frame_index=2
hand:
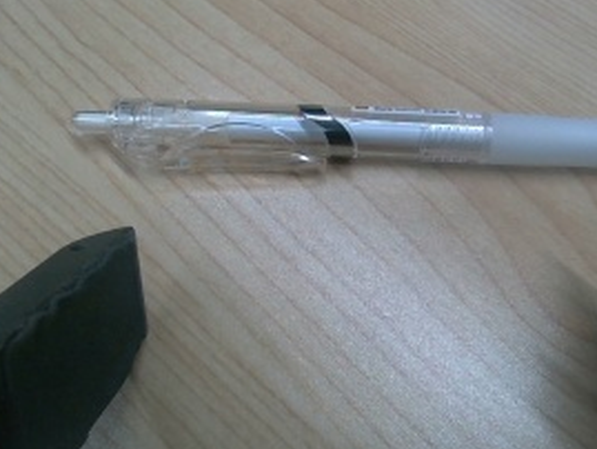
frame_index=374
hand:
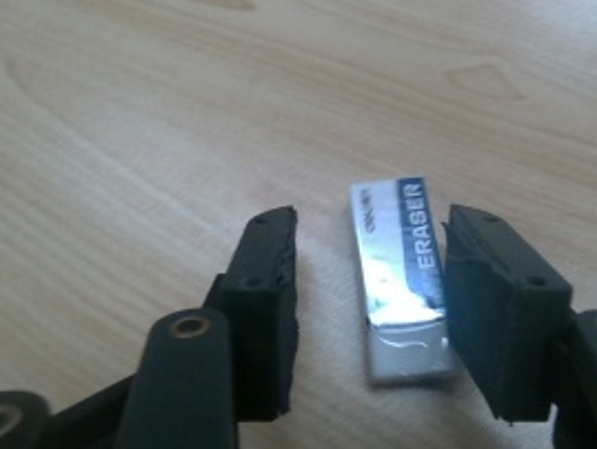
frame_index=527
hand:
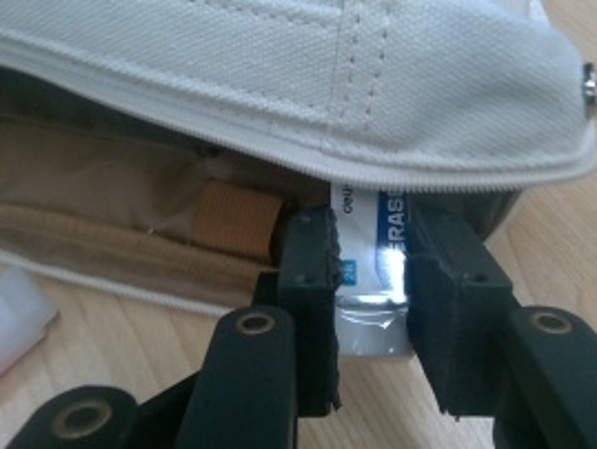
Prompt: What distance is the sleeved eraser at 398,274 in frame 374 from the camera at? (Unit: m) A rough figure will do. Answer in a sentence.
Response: The camera is 0.09 m from the sleeved eraser at 398,274 in frame 374.

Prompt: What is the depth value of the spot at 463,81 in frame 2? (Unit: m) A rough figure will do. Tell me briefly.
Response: Approximately 0.12 m.

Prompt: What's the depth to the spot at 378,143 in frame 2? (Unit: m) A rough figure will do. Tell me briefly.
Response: Maybe 0.11 m.

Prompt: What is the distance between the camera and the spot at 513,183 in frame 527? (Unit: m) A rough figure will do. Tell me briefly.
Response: 0.09 m from the camera.

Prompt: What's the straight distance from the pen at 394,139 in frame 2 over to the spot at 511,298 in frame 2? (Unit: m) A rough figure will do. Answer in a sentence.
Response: I'd say 0.04 m.

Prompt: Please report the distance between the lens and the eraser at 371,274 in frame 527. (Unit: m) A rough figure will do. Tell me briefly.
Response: 0.09 m or so.

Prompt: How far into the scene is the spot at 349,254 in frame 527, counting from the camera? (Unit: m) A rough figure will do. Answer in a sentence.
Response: Its depth is about 0.10 m.

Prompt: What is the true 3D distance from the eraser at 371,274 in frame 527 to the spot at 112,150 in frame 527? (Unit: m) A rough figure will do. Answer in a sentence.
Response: It's about 0.12 m.

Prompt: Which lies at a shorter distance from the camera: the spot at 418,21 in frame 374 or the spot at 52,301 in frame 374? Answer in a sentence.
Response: The spot at 52,301 in frame 374 is closest.

